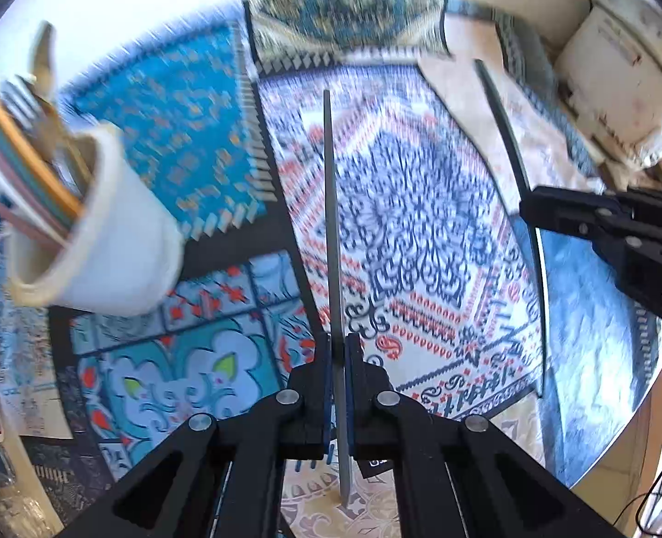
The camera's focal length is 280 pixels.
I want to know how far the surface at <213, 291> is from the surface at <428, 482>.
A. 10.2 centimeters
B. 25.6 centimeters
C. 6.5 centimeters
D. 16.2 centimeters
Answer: D
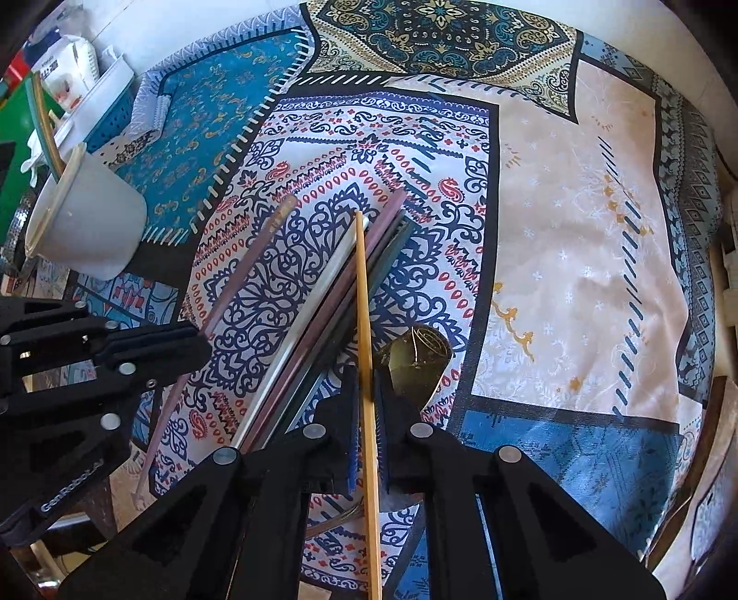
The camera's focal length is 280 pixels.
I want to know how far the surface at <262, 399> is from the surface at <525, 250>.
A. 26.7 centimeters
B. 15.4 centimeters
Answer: B
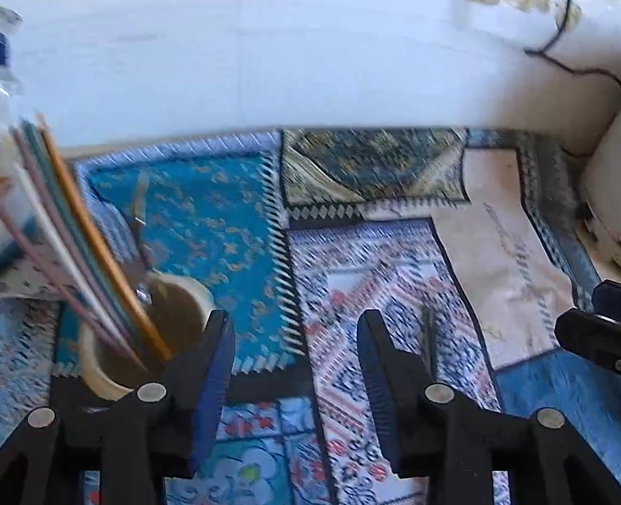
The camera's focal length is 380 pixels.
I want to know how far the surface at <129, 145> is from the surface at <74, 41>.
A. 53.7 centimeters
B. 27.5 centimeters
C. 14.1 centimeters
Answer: C
